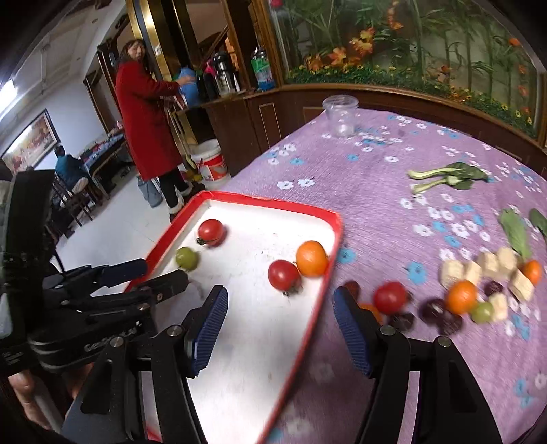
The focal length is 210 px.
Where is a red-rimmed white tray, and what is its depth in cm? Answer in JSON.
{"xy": [240, 393], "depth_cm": 14.3}
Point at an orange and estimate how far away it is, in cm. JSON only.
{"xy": [312, 261], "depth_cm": 19.4}
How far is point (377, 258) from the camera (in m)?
0.214
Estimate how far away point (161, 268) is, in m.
0.243
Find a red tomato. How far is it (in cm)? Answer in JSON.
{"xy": [390, 298], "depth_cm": 15.8}
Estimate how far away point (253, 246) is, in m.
0.248
